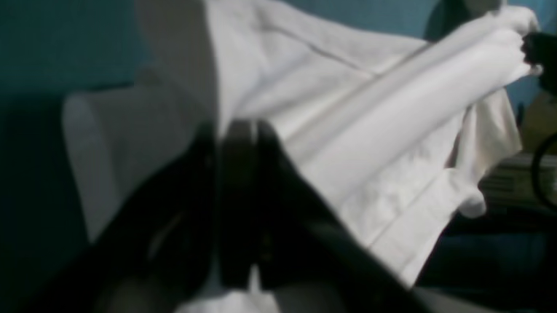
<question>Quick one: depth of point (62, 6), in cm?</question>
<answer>~13.0 cm</answer>
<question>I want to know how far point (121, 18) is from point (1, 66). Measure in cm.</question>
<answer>~4.7 cm</answer>
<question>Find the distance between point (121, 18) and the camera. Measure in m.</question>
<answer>~0.146 m</answer>
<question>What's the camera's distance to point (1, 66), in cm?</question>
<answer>~11.6 cm</answer>
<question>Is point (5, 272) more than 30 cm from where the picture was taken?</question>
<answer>no</answer>
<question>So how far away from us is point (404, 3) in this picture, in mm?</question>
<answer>~346 mm</answer>
